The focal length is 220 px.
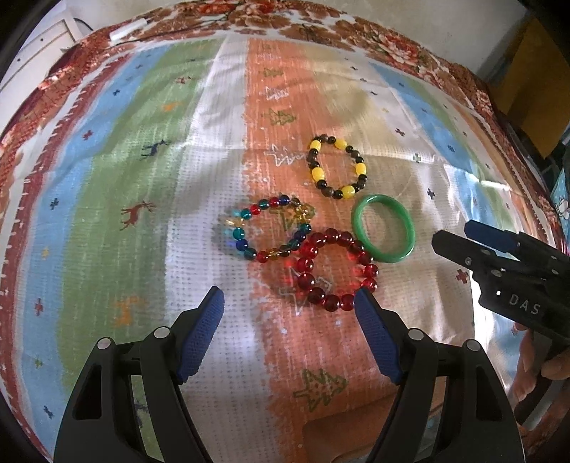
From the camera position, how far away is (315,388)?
0.133 meters

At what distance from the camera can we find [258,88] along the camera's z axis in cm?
26.3

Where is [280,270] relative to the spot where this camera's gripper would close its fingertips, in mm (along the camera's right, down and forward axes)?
(-6, -8, 35)

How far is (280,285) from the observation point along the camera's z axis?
161 millimetres

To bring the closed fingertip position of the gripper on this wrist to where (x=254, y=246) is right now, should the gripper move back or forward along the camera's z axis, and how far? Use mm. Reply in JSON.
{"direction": "forward", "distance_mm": 39}

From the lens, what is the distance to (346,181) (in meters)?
0.218

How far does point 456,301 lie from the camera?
18.1cm

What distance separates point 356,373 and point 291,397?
54mm

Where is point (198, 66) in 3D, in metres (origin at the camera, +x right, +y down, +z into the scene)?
(-0.156, -0.292, 0.270)

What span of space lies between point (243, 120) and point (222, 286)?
0.188 meters

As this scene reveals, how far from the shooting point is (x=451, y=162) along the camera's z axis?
28.5 cm

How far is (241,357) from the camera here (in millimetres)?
133

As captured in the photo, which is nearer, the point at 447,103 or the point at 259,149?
the point at 259,149

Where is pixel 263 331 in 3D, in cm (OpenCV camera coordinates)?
(-1.8, 6.8, 14.4)

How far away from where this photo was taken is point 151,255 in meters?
0.146

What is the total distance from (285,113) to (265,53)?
0.218 m

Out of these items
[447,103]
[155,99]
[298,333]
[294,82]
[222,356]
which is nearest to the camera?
[222,356]

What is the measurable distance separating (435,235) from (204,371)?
0.190 m

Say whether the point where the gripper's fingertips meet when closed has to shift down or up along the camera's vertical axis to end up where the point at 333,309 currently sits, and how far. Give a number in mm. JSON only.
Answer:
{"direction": "down", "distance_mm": 21}

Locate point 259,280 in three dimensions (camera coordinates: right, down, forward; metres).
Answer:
(-0.022, 0.034, 0.159)

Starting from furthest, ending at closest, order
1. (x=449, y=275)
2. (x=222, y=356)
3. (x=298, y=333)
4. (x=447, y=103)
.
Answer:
1. (x=447, y=103)
2. (x=449, y=275)
3. (x=298, y=333)
4. (x=222, y=356)

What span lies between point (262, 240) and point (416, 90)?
58.5 centimetres

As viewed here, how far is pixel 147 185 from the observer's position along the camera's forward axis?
0.169 m

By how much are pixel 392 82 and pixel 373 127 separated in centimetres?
27.3

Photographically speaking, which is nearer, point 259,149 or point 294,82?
point 259,149

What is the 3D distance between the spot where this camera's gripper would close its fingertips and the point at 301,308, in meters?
0.035
